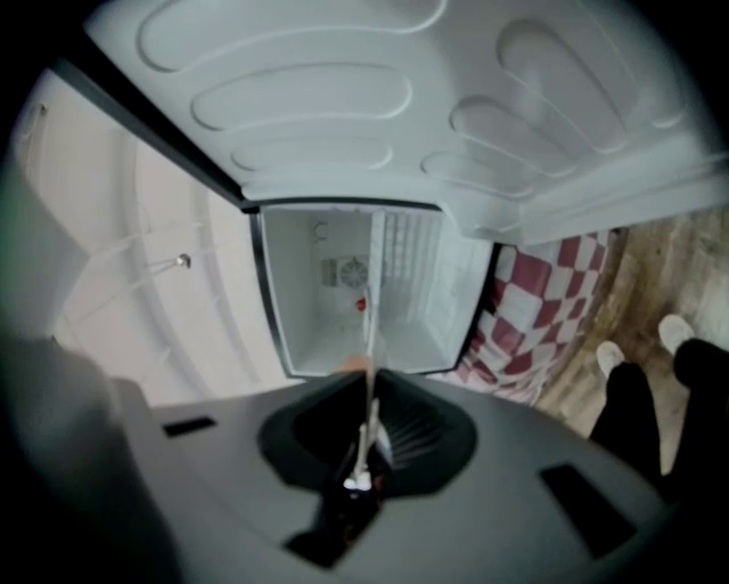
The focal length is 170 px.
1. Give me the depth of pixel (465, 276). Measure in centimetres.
36.1 centimeters
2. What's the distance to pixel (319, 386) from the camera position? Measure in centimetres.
7.8 centimeters
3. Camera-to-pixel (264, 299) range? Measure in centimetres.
28.7 centimeters
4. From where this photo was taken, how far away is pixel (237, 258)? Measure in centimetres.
285.1 centimeters
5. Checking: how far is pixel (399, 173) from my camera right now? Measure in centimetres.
15.7 centimeters
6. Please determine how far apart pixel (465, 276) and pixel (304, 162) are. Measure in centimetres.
37.3 centimeters
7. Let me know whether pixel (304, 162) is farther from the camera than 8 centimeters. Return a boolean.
True
